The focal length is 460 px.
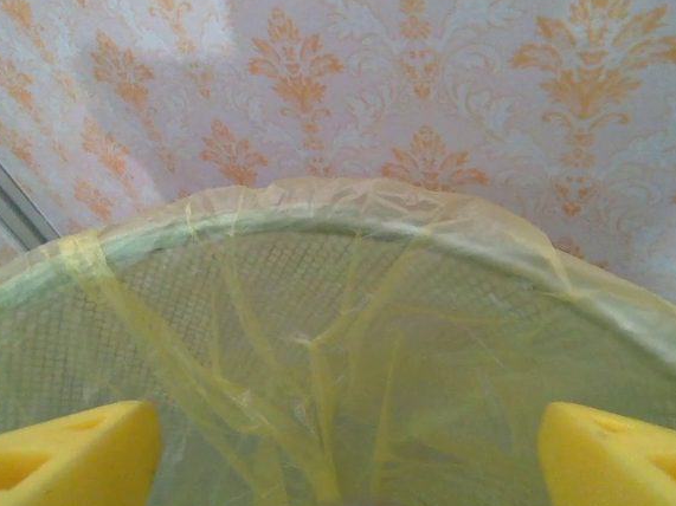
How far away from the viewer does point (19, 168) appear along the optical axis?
1.615 feet

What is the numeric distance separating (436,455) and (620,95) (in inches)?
6.25

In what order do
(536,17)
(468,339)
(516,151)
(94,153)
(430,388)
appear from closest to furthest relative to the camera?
(468,339), (430,388), (536,17), (516,151), (94,153)

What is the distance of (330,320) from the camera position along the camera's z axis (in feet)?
0.535

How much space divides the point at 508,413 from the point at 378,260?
56mm

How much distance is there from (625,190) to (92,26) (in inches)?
12.72

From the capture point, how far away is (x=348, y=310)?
0.156m

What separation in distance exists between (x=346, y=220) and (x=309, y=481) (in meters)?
0.154

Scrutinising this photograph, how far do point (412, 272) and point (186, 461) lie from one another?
0.484ft

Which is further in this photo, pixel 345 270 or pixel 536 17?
pixel 536 17

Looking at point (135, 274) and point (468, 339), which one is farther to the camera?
point (135, 274)

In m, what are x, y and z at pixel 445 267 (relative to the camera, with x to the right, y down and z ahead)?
(0.029, 0.004, 0.125)

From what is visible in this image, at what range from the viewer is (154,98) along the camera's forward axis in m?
0.316

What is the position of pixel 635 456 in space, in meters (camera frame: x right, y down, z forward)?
(0.044, 0.030, 0.067)

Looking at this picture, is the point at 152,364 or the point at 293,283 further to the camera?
the point at 152,364

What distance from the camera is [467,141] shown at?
0.744 feet

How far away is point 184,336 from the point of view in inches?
6.96

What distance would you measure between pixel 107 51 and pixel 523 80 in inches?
10.38

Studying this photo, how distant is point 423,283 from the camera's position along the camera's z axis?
132 mm

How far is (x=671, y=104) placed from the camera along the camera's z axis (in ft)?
0.574

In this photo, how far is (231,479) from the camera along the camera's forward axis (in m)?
0.223

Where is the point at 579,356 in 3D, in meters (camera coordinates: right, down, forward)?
(0.052, 0.022, 0.098)

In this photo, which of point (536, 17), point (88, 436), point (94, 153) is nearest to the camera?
point (88, 436)
